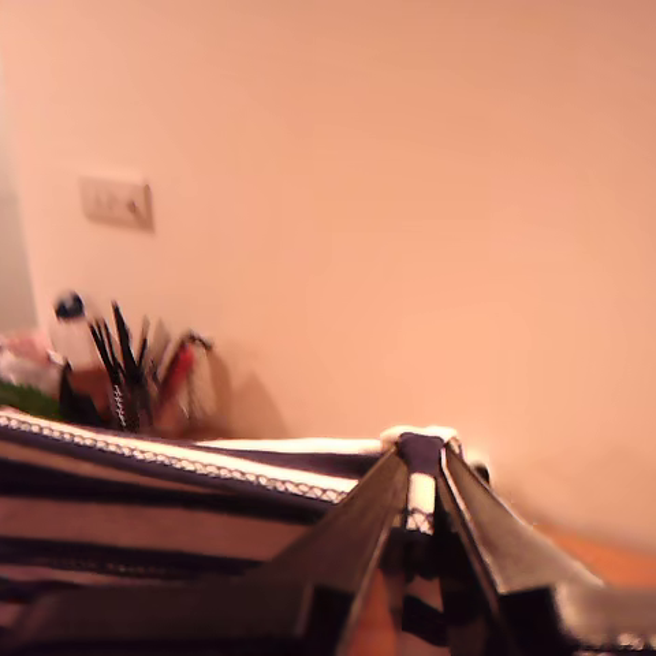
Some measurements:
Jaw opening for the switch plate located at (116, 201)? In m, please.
0.086 meters

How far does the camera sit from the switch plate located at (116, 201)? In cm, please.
112.6 centimeters

